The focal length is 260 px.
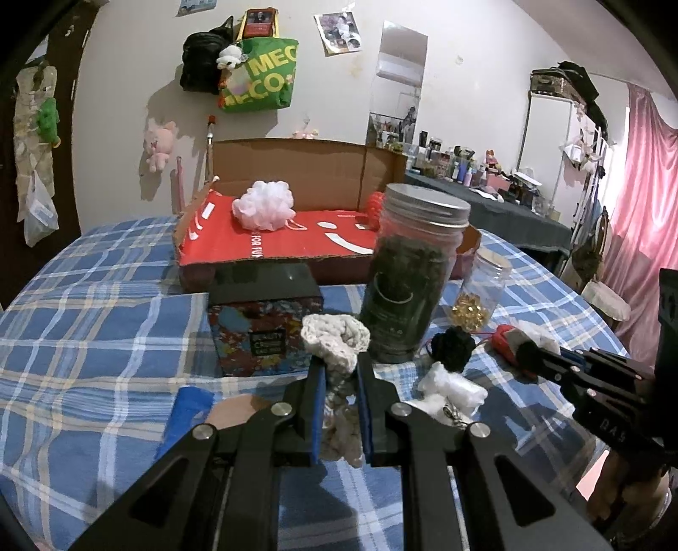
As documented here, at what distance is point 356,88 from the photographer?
105.2 centimetres

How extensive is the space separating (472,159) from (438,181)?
0.456 meters

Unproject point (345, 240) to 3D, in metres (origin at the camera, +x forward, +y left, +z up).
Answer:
(0.377, -0.009, 0.078)

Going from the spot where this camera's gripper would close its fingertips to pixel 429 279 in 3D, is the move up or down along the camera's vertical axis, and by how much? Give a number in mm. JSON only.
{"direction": "up", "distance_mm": 44}

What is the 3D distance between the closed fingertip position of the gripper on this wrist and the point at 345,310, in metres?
0.114

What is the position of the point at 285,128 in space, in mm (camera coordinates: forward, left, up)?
(1101, 273, 835)

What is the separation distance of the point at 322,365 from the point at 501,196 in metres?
1.596

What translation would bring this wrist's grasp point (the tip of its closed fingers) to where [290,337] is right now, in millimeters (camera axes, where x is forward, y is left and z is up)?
(27, 31, 8)

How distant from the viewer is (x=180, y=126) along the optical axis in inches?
35.79

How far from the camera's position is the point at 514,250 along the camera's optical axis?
1.547ft

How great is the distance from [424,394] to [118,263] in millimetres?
389

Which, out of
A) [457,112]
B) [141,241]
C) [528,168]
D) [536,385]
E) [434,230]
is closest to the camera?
[434,230]

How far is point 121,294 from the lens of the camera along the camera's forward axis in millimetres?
209

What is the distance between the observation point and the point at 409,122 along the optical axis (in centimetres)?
122.8

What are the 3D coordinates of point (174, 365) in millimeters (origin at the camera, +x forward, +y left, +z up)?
(160, 123, -53)

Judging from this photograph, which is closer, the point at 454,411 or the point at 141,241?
the point at 454,411

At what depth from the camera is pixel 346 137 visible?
3.972 feet

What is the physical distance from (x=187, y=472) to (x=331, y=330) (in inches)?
3.30

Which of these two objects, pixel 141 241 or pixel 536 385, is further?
pixel 141 241

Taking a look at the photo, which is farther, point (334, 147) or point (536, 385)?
point (334, 147)

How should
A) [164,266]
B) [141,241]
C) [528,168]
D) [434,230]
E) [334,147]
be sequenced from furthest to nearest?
[528,168]
[334,147]
[141,241]
[164,266]
[434,230]

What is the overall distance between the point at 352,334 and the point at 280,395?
72 millimetres

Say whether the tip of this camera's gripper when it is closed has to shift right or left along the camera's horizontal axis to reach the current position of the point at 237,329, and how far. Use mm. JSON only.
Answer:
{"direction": "left", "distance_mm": 59}

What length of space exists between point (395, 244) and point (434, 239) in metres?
0.024

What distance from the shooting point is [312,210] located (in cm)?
48.2

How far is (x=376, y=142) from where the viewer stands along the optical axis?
126.6cm

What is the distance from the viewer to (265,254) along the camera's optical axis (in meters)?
0.313
